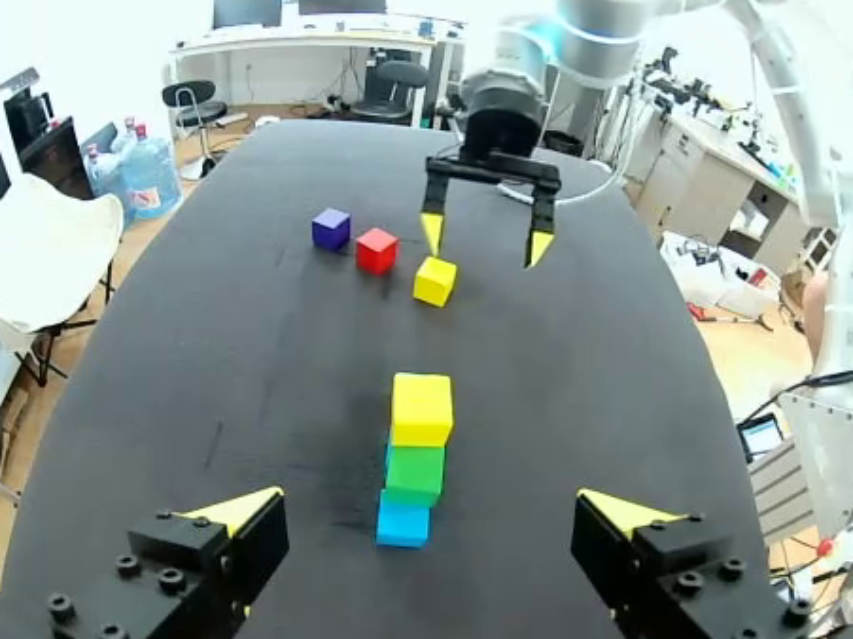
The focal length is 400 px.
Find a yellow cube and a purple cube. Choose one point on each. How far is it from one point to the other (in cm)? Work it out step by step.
Yellow cube: at (420, 422), depth ~ 20.3 cm
Purple cube: at (331, 224), depth ~ 39.0 cm
Offset in the image plane ~ 19.4 cm
Depth offset = 39.0 - 20.3 = 18.7 cm
Distance = sqrt(offset in the image plane**2 + depth offset**2) = sqrt(19.4**2 + 18.7**2) = 26.9 cm
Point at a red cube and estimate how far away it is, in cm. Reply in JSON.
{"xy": [375, 246], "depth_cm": 37.6}
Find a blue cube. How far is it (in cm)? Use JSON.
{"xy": [403, 526], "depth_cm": 22.1}
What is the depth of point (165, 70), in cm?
179.0
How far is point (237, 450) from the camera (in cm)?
26.4
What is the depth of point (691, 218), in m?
1.635
